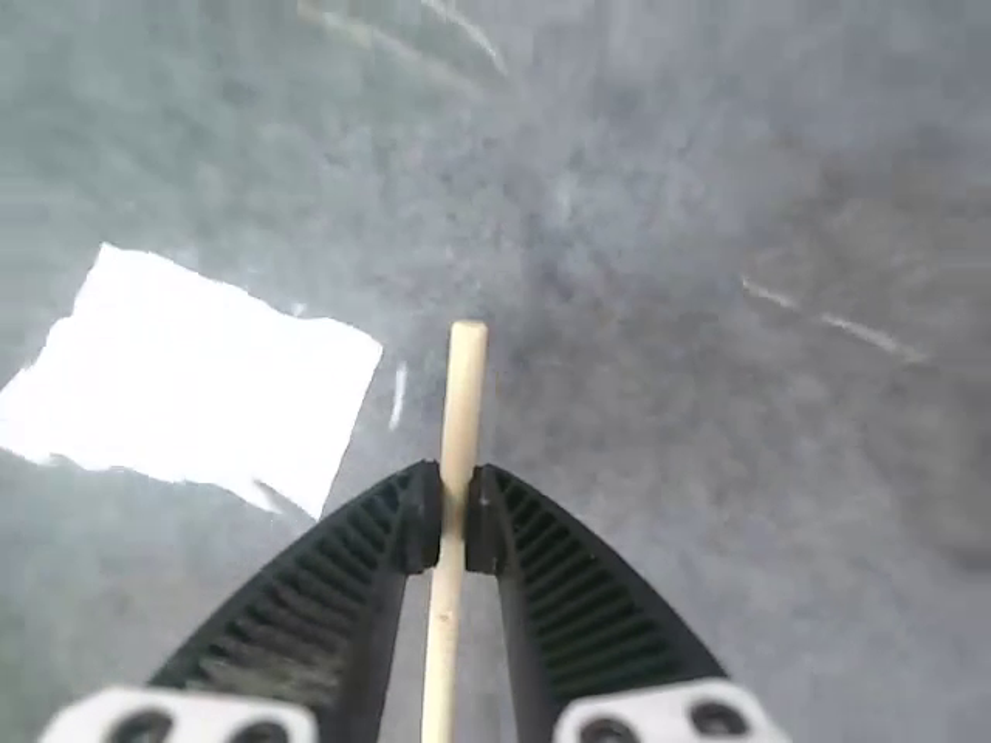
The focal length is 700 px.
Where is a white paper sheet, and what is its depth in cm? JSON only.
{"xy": [174, 378], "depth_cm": 14.1}
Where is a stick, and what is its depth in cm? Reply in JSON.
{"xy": [438, 635], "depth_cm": 13.9}
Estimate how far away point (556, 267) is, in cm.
13.4
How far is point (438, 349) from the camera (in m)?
0.139
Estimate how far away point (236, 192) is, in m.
0.130
